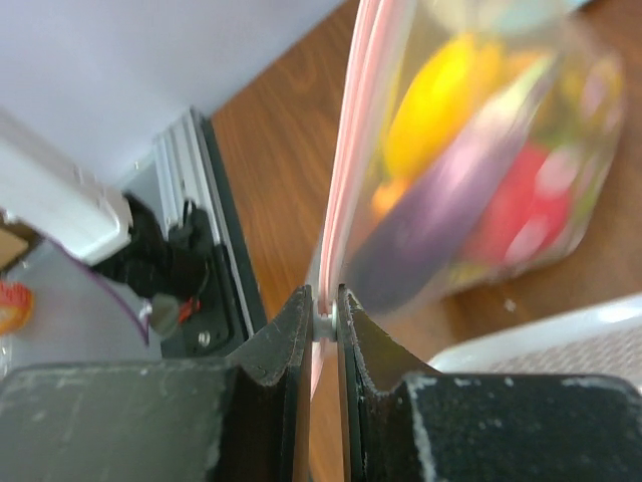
Quick one: pixel 74,49 or pixel 469,79, which is farther out from the camera? Answer in JSON.
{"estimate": "pixel 74,49"}
Please give distance of pixel 441,328 from pixel 469,79. Measure in metres. Answer in JSON.
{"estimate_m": 0.21}
Estimate the distance from the camera to pixel 408,213. Measure in metres. Answer in JSON.
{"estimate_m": 0.18}
Give the depth of pixel 441,328 relative to the camera. Measure in metres. Answer in JSON.
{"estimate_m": 0.34}
Can you tell how far pixel 283,371 is from the camera in metres? Answer in JSON.
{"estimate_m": 0.07}
